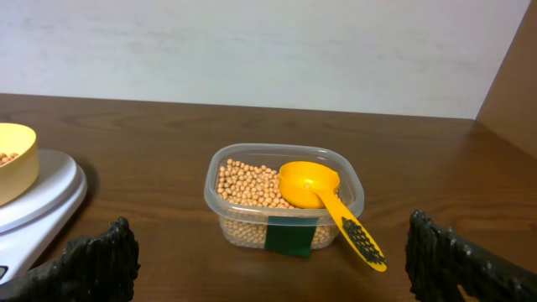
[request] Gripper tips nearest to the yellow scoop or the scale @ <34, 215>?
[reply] The yellow scoop
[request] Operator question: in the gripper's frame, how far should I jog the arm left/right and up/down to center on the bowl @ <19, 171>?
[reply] 241 mm to the left; 57 mm down
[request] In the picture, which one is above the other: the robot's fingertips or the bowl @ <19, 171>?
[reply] The bowl @ <19, 171>
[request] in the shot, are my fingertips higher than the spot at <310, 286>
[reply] Yes
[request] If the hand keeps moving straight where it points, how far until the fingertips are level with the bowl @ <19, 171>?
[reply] Around 156 mm
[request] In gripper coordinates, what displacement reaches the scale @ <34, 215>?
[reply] 229 mm to the left; 98 mm down; 142 mm forward
